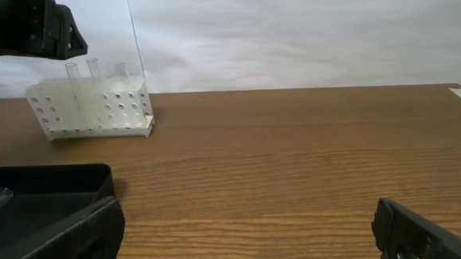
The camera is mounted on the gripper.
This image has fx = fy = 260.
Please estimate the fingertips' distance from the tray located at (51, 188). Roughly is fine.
The tray located at (51, 188) is 35 cm away.
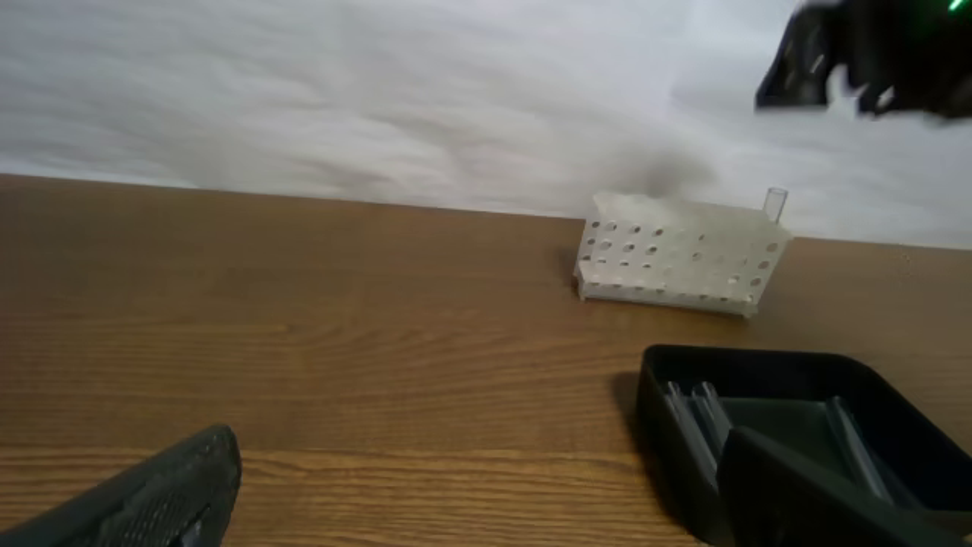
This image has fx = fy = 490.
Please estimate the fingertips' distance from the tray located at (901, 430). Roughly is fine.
The tray located at (901, 430) is 39 cm away.
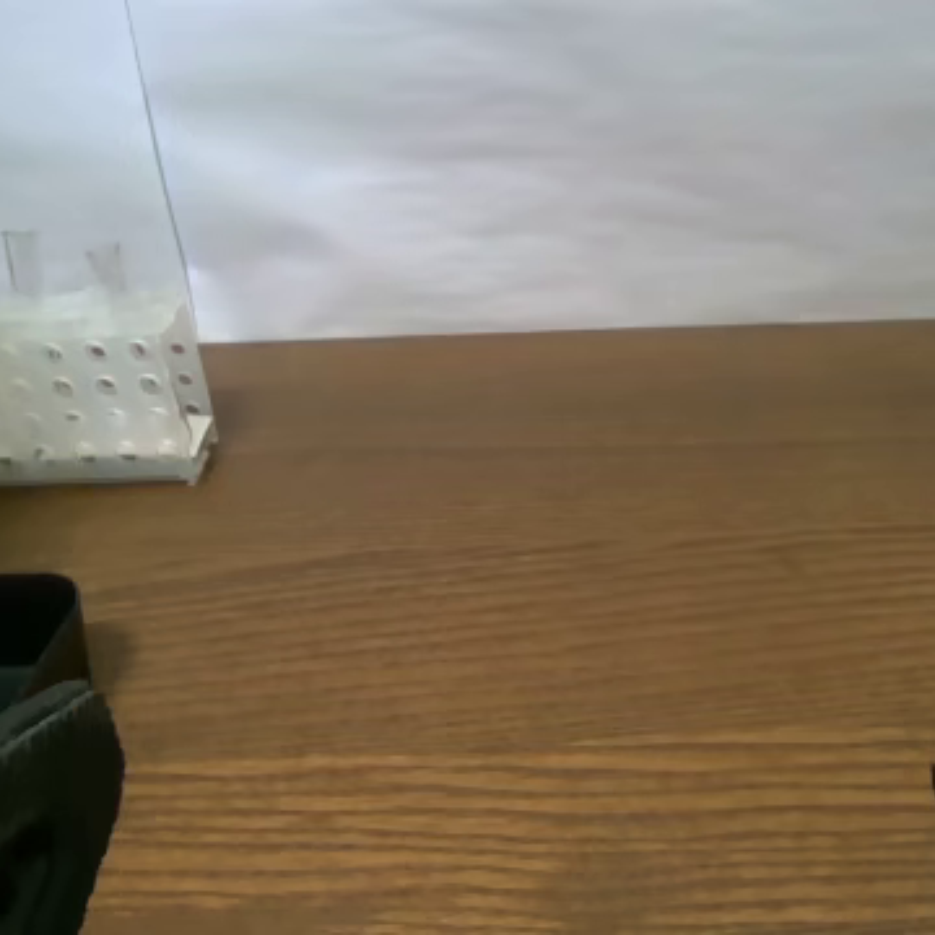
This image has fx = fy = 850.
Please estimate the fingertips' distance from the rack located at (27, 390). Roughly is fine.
The rack located at (27, 390) is 43 cm away.
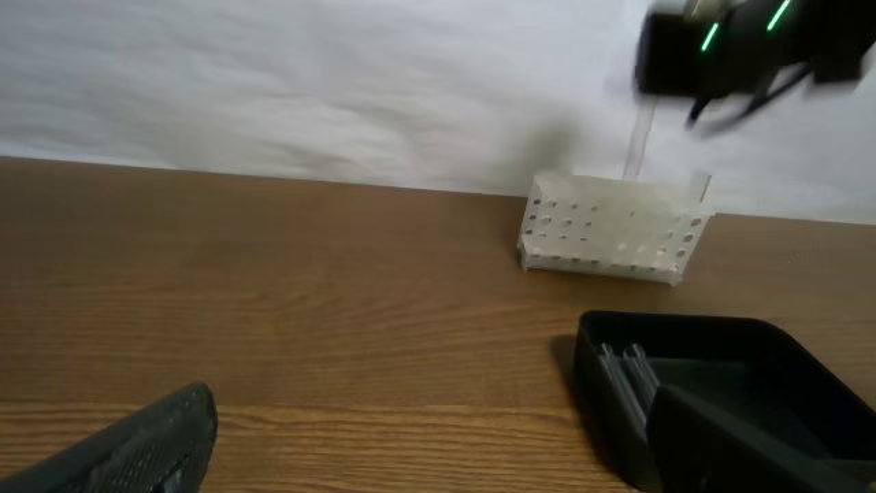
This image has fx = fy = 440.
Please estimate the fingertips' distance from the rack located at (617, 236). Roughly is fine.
The rack located at (617, 236) is 44 cm away.
